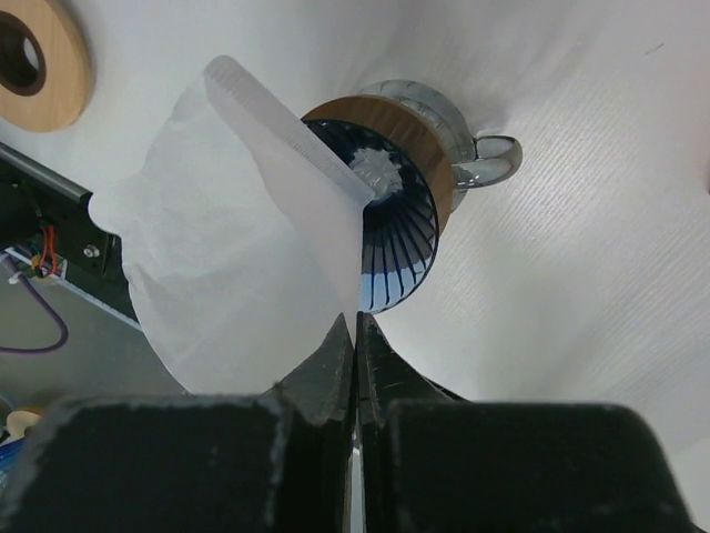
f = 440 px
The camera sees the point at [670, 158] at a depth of 285 mm.
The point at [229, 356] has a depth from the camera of 159 mm.
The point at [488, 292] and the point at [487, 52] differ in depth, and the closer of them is the point at [487, 52].
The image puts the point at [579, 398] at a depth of 395 mm.
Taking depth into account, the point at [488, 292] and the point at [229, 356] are 261 mm apart.
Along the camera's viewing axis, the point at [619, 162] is 295 mm out.
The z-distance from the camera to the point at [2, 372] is 620 mm.
